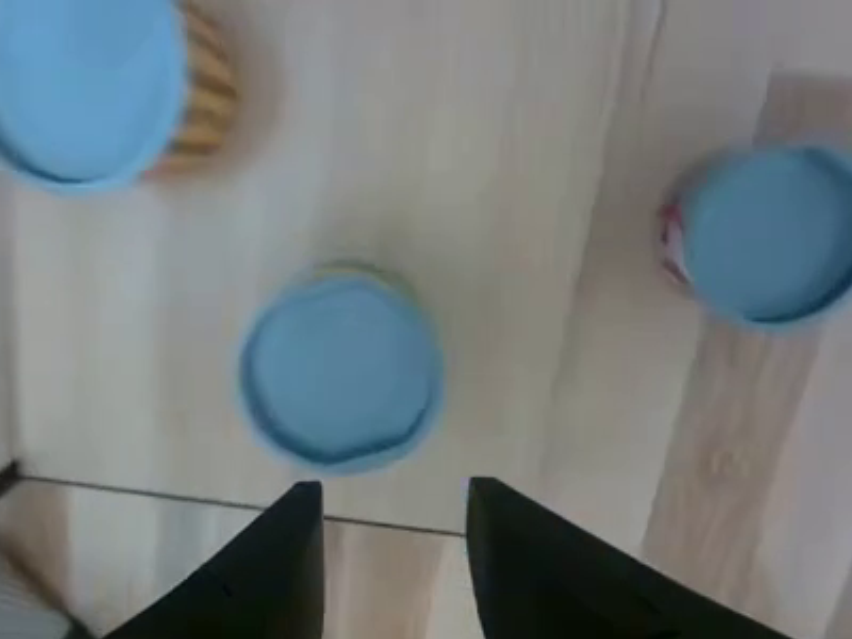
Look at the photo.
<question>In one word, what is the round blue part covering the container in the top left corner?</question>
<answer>Lid</answer>
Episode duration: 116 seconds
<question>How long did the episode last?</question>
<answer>116 seconds</answer>
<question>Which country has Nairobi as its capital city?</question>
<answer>Kenya</answer>
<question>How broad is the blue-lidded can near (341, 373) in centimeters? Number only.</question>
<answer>6.5</answer>
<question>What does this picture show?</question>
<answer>Three round containers with blue lids stand on a pale wood-grain surface, with two dark gripper fingers at the bottom.</answer>
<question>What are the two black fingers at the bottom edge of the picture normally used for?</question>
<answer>They are used to grasp and hold objects.</answer>
